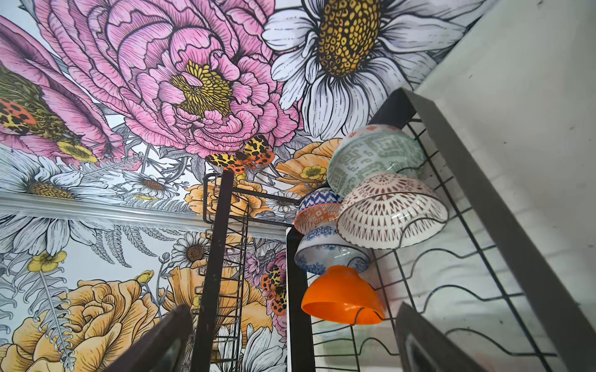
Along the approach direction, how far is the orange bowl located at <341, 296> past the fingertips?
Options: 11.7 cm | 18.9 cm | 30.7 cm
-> 11.7 cm
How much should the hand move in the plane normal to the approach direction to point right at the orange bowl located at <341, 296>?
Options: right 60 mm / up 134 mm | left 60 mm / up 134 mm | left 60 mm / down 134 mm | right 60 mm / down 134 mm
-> right 60 mm / down 134 mm
